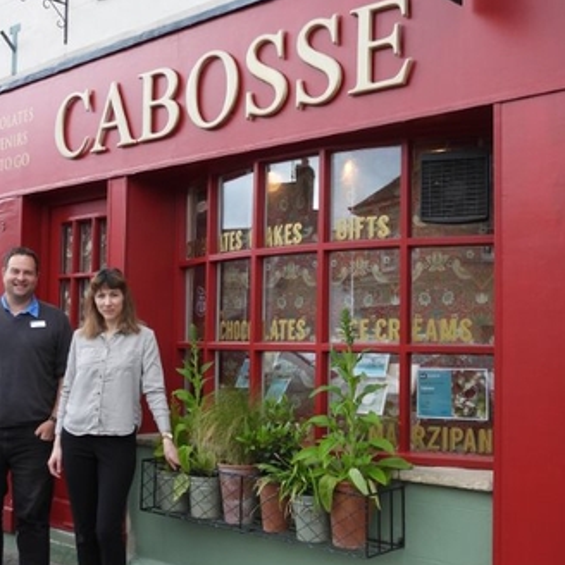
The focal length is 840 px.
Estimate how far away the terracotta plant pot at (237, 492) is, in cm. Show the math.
Endpoints: (236, 465), (238, 527)
Real size ≈ 30.6 cm
Apparent size = √((238 - 236)² + (527 - 465)²) = 62 px
Depth = focal length · real size / apparent size = 840 · 30.6 / 62 = 414.6 cm
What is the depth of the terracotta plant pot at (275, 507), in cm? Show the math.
Endpoints: (271, 481), (276, 534)
Real size ≈ 25.1 cm
Apparent size = √((276 - 271)² + (534 - 481)²) = 53 px
Depth = focal length · real size / apparent size = 840 · 25.1 / 53 = 397.8 cm
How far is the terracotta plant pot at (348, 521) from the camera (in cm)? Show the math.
Endpoints: (349, 484), (345, 550)
Real size ≈ 29.2 cm
Apparent size = √((349 - 345)² + (550 - 484)²) = 66 px
Depth = focal length · real size / apparent size = 840 · 29.2 / 66 = 371.6 cm
